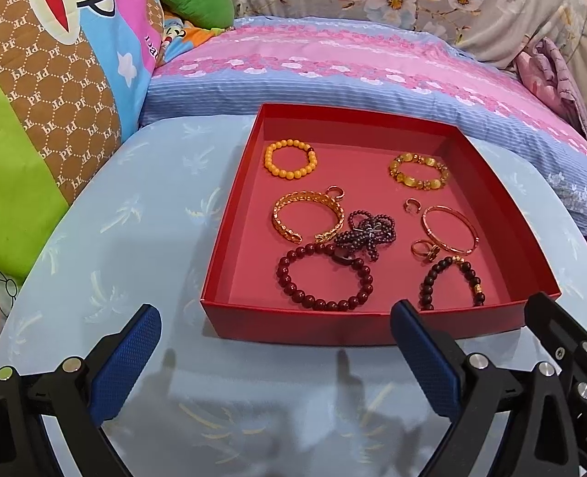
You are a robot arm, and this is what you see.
Is it the spot at (143, 377) or the spot at (304, 219) that's closer to the camera? -> The spot at (143, 377).
Tell me: the spot at (150, 391) or the spot at (268, 23), which is nearer the camera? -> The spot at (150, 391).
Seen from the camera, which is farther off, the spot at (299, 377) or the spot at (306, 43)? -> The spot at (306, 43).
Less than 310 millimetres from the camera: is that where the spot at (146, 381) is? Reply YES or NO. -> YES.
